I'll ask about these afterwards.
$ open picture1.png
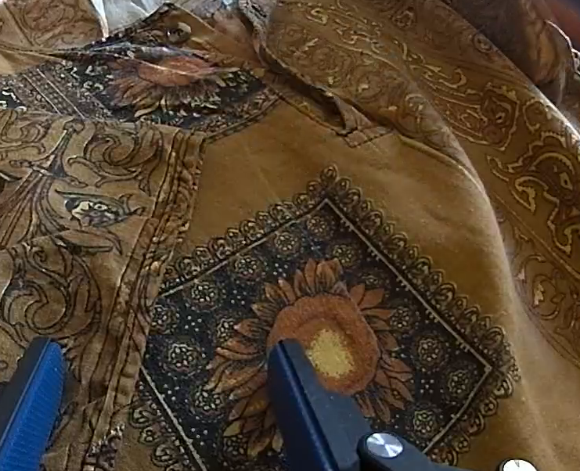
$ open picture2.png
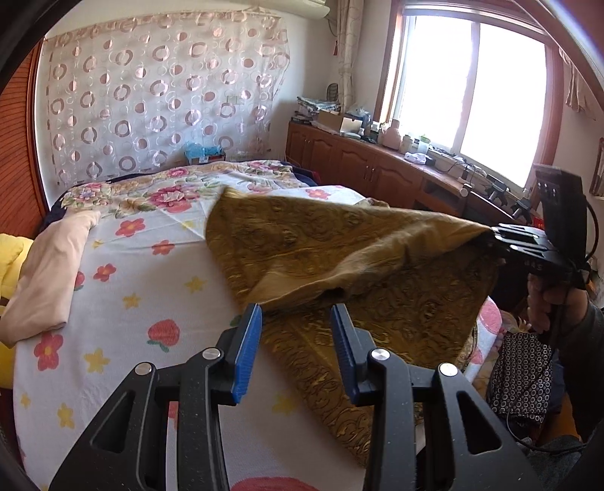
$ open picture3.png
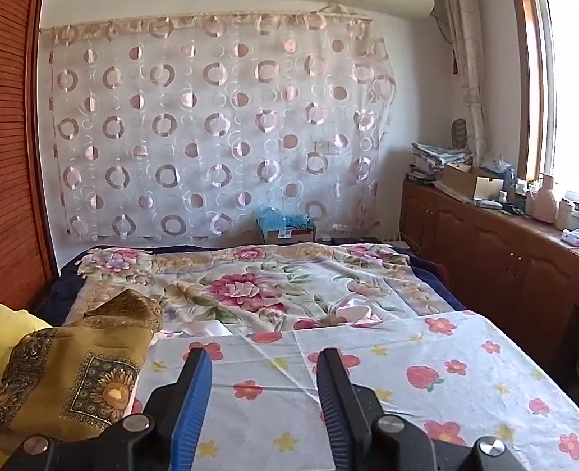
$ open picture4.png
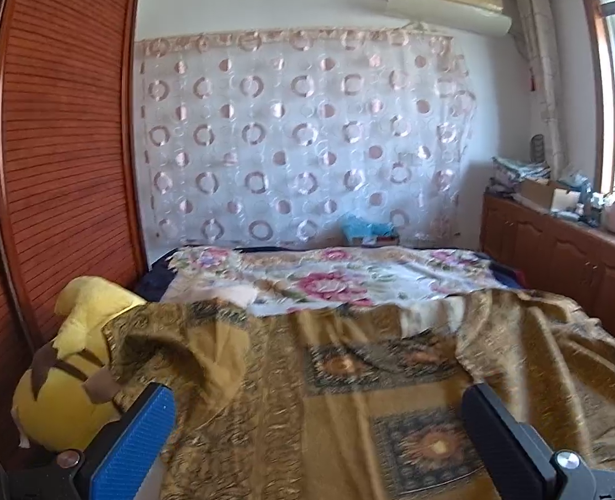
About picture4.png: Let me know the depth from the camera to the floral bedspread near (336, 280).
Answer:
128.3 cm from the camera.
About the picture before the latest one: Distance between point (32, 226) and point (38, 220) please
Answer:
Approximately 5.4 cm.
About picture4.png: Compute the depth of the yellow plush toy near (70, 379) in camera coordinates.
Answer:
That's 40.9 cm.
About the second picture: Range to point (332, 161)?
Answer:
I'd say 174.1 cm.
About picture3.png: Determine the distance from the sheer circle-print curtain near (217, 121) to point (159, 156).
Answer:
Roughly 40.7 cm.
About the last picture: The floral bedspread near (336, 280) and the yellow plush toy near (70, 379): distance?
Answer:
Somewhere around 100.2 cm.
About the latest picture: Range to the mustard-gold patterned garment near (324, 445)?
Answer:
The depth is 26.2 cm.
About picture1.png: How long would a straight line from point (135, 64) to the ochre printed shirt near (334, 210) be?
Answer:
Estimated: 11.0 cm.
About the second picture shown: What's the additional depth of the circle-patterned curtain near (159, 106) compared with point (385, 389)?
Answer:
Depth difference is 129.2 cm.
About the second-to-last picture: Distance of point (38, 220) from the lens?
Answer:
Estimated at 104.5 cm.
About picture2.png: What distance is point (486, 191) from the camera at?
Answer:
About 106.1 cm.
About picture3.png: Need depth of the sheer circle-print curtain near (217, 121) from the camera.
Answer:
I'd estimate 197.5 cm.
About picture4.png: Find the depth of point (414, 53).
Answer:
The camera is 189.3 cm from point (414, 53).
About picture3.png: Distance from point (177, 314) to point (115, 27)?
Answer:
That's roughly 181.3 cm.
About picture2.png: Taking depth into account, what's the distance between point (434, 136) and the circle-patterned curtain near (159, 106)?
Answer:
~217.2 cm
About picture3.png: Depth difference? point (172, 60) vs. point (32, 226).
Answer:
I'd say 80.6 cm.
